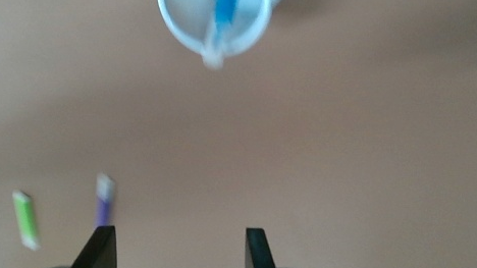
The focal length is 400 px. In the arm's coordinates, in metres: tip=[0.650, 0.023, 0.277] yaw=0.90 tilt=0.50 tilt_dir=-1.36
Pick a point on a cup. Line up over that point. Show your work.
Cup: pixel (176, 12)
Where the gripper would land: (286, 40)
Gap right in the picture ≈ -0.080 m
Gap up in the picture ≈ 0.043 m
Picture right, in the arm's axes = (cos(yaw), sin(yaw)) = (cos(0.90), sin(0.90)) = (0.622, 0.783)
Picture up, in the arm's axes = (-sin(yaw), cos(yaw)) = (-0.783, 0.622)
Move = gap right × picture right + gap up × picture up = -0.080 × (0.622, 0.783) + 0.043 × (-0.783, 0.622) = (-0.083, -0.036) m
Target = tip + move = (0.650, 0.023) + (-0.083, -0.036) = (0.567, -0.013) m
Distance to move = √((-0.083)² + (-0.036)²) = 0.090 m
Lined up before moving (within 0.02 m)? 0.090 ≥ 0.02, so no
